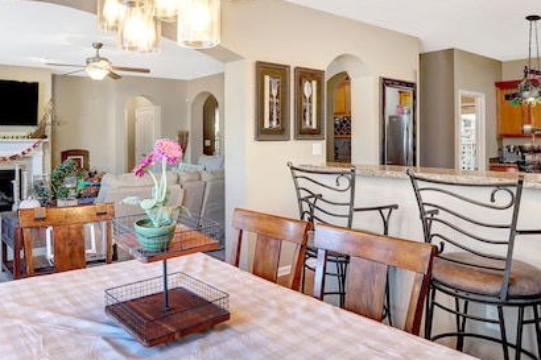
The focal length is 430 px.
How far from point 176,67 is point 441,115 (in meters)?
4.72

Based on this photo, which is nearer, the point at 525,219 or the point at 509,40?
the point at 525,219

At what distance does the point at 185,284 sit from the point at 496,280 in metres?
1.30

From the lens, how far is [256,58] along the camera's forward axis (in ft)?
12.4

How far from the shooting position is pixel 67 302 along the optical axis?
1.47 metres

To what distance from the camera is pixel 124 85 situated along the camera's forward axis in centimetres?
889

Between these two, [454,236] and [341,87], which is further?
[341,87]

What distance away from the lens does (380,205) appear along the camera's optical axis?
9.73 ft

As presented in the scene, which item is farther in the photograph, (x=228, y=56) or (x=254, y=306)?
(x=228, y=56)

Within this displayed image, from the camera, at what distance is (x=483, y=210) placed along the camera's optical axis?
2.46 meters

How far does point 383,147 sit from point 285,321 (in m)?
4.13

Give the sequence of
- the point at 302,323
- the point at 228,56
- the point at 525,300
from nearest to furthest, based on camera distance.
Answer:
the point at 302,323, the point at 525,300, the point at 228,56

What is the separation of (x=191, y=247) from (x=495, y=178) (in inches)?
66.0

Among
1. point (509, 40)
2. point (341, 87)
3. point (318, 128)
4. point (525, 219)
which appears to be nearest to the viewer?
point (525, 219)

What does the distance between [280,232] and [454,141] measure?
200 inches

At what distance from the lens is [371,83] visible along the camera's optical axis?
5003mm

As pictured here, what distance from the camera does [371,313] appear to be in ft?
5.04

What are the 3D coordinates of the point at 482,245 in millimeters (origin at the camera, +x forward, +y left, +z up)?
(2464, -1126, -344)

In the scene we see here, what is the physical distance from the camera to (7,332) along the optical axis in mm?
1231

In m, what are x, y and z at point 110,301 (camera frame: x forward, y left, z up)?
(1.47, 0.54, -0.40)

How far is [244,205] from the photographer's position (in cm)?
384

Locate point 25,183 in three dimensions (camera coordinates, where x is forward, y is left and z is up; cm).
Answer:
(736, 430, -7)

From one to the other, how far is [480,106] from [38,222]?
6.73 m
